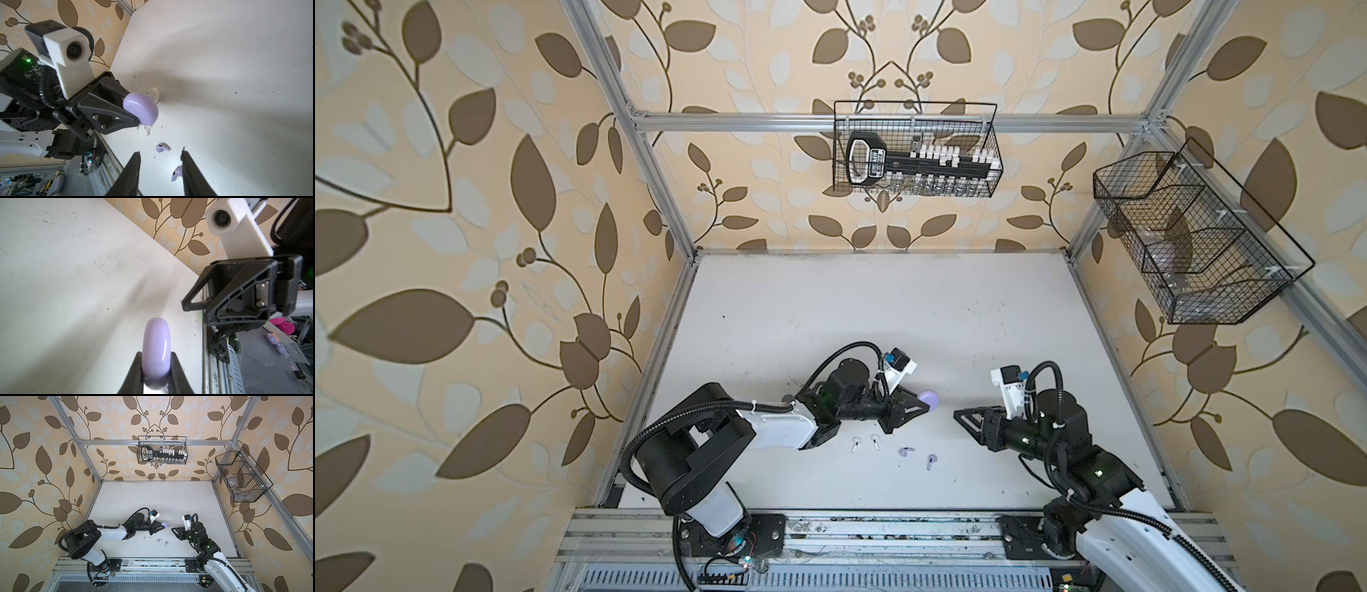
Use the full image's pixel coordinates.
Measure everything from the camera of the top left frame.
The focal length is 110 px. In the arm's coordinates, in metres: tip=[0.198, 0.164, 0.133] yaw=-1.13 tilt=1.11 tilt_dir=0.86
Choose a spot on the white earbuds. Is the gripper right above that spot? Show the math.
White earbuds: at (147, 130)
Spot straight below the gripper: (208, 157)
Offset right in the picture ≈ -0.144 m
Offset up in the picture ≈ 0.061 m
Picture right, in the arm's axes = (cos(yaw), sin(yaw)) = (cos(-1.13), sin(-1.13)) = (0.427, -0.904)
Picture up, in the arm's axes = (-sin(yaw), cos(yaw)) = (0.904, 0.427)
Move = offset right × picture right + offset up × picture up = -0.144 × (0.427, -0.904) + 0.061 × (0.904, 0.427) = (-0.006, 0.156) m
New position = tip + move = (0.198, 0.164) + (-0.006, 0.156) = (0.192, 0.320) m
Length of the move = √((-0.006)² + 0.156²) = 0.156 m
Lined up (within 0.02 m)? 0.156 ≥ 0.02, so no
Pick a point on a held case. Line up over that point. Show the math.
Held case: at (142, 108)
Spot straight below the gripper: (208, 157)
Offset right in the picture ≈ -0.024 m
Offset up in the picture ≈ 0.048 m
Picture right, in the arm's axes = (cos(yaw), sin(yaw)) = (cos(-1.13), sin(-1.13)) = (0.427, -0.904)
Picture up, in the arm's axes = (-sin(yaw), cos(yaw)) = (0.904, 0.427)
Move = offset right × picture right + offset up × picture up = -0.024 × (0.427, -0.904) + 0.048 × (0.904, 0.427) = (0.033, 0.042) m
New position = tip + move = (0.198, 0.164) + (0.033, 0.042) = (0.231, 0.206) m
Length of the move = √(0.033² + 0.042²) = 0.053 m
Already lined up (within 0.02 m)? 0.053 ≥ 0.02, so no
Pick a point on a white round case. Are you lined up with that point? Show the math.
White round case: at (154, 95)
Spot straight below the gripper: (208, 157)
Offset right in the picture ≈ -0.108 m
Offset up in the picture ≈ 0.141 m
Picture right, in the arm's axes = (cos(yaw), sin(yaw)) = (cos(-1.13), sin(-1.13)) = (0.427, -0.904)
Picture up, in the arm's axes = (-sin(yaw), cos(yaw)) = (0.904, 0.427)
Move = offset right × picture right + offset up × picture up = -0.108 × (0.427, -0.904) + 0.141 × (0.904, 0.427) = (0.081, 0.158) m
New position = tip + move = (0.198, 0.164) + (0.081, 0.158) = (0.279, 0.322) m
Length of the move = √(0.081² + 0.158²) = 0.178 m
Lined up (within 0.02 m)? 0.178 ≥ 0.02, so no
